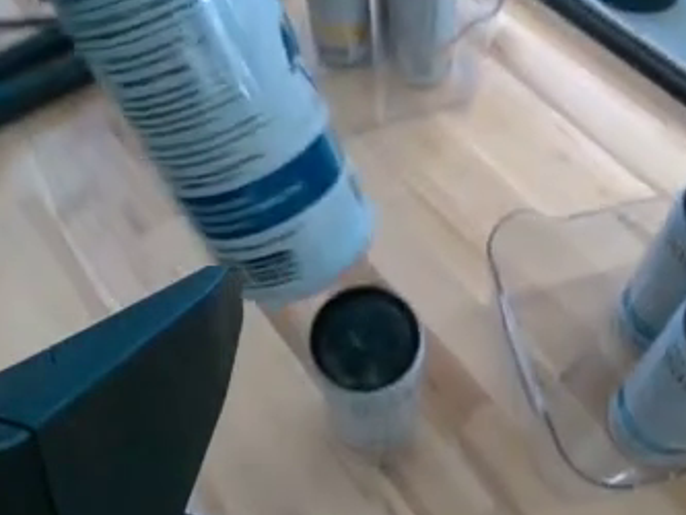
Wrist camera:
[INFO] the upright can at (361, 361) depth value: 316 mm
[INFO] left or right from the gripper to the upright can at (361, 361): Left
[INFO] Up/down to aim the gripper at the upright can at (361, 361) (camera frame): Down
